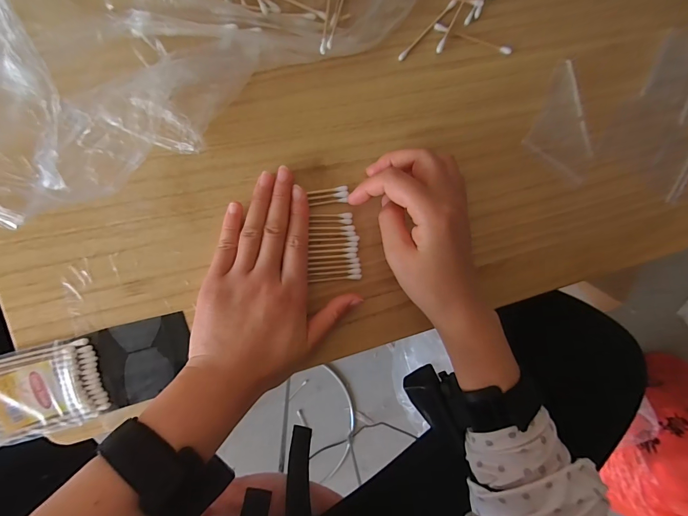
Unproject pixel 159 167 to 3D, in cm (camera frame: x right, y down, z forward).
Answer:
(-14.2, -7.0, 26.2)

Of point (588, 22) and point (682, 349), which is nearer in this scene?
point (588, 22)

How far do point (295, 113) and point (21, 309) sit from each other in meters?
0.25

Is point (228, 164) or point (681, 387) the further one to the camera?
point (681, 387)

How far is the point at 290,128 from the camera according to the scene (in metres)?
0.27

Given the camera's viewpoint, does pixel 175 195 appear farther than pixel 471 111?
No

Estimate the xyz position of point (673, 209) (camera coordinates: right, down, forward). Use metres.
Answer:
(0.316, -0.046, 0.325)

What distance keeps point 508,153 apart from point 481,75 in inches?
2.81

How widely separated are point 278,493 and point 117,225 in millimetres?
308

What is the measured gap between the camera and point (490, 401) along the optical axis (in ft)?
0.78

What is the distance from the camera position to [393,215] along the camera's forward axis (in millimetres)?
254

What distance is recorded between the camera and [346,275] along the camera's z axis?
28.2 centimetres

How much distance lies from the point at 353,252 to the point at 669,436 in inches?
34.01

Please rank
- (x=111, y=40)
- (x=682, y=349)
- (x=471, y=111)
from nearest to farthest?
(x=111, y=40)
(x=471, y=111)
(x=682, y=349)

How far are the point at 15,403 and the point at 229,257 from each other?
184 mm

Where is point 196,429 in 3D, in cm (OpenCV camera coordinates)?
(-9.1, 10.6, 21.0)

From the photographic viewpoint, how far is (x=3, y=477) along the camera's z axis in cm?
32.7

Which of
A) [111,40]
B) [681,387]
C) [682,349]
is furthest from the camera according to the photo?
[682,349]

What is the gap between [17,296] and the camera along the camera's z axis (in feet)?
0.82

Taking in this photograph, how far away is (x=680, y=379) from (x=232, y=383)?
1052 mm

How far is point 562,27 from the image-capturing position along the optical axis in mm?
310

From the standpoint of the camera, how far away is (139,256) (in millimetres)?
261

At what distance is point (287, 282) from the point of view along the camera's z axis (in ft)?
0.83
